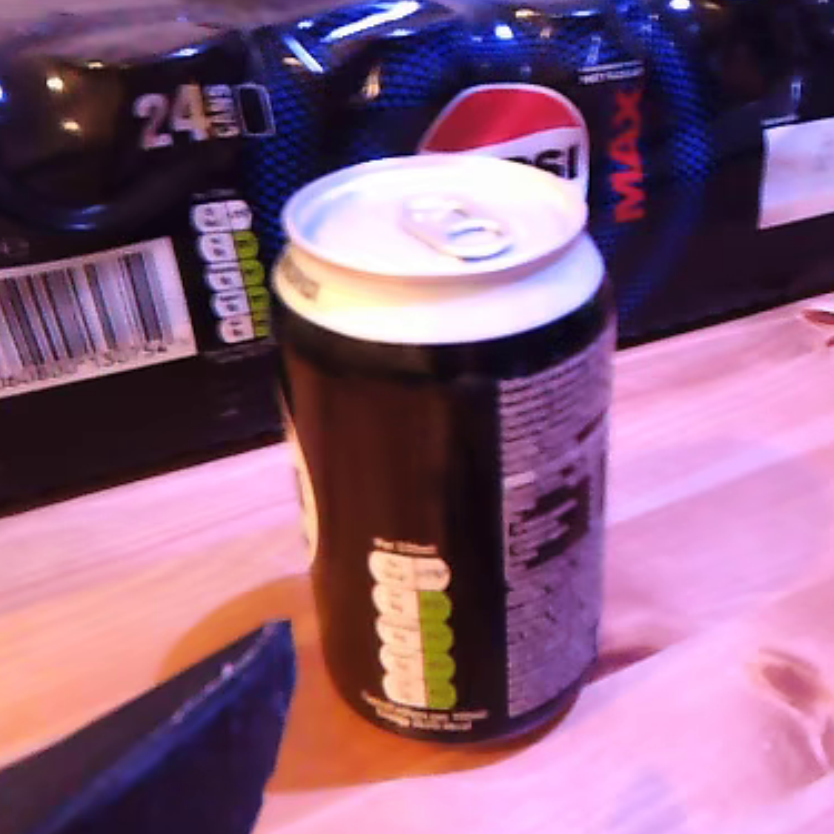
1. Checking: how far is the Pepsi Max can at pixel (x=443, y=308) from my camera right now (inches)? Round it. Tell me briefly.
The Pepsi Max can at pixel (x=443, y=308) is at a depth of 6 in.
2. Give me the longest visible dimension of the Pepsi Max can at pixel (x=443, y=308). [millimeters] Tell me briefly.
Judging from the image, the Pepsi Max can at pixel (x=443, y=308) is about 120 mm long.
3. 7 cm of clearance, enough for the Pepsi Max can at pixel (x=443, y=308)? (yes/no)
yes
